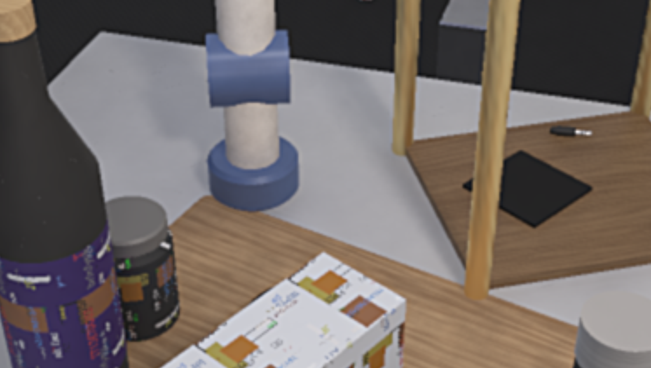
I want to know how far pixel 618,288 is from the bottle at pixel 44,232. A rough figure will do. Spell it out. Four hundred forty-five millimetres.
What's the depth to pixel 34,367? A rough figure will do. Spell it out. Six hundred eighty-five millimetres.
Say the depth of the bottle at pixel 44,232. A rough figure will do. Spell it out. Six hundred twenty-one millimetres.
